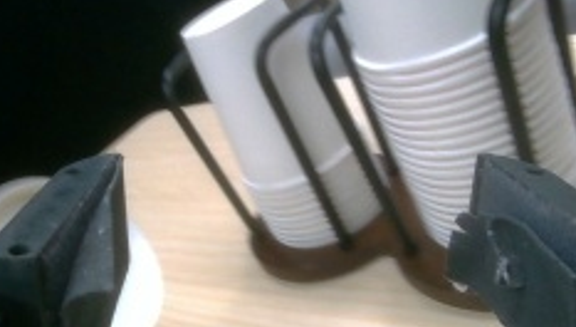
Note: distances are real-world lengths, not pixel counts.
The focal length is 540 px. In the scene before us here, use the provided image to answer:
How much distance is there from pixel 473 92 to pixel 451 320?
0.10 metres

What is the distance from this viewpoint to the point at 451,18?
187 millimetres

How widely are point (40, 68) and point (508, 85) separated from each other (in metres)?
1.21

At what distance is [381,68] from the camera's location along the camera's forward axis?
0.21m

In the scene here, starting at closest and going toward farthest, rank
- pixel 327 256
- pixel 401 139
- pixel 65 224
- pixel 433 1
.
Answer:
pixel 65 224 < pixel 433 1 < pixel 401 139 < pixel 327 256

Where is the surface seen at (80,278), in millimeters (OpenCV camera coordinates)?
(-29, 16, 74)

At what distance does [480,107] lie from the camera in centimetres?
20.1

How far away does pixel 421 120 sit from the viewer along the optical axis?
21.2 cm

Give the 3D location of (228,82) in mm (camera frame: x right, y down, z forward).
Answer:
(-30, -40, 263)

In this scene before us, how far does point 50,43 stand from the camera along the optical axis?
3.951ft

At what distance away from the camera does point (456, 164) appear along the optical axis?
217 mm

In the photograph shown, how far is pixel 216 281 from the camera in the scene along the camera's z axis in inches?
13.16

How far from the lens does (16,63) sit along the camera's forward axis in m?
1.15

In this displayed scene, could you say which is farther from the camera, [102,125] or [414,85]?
[102,125]

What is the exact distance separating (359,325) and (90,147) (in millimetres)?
1156

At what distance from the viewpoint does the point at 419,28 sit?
7.55 inches

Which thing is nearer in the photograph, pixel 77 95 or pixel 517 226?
pixel 517 226

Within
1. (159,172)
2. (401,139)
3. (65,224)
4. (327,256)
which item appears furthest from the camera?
(159,172)

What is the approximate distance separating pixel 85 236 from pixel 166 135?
1.765ft

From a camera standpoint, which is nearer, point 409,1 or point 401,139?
point 409,1

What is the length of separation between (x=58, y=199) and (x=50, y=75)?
4.133ft

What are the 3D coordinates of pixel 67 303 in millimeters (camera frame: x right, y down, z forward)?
(-29, 18, 69)
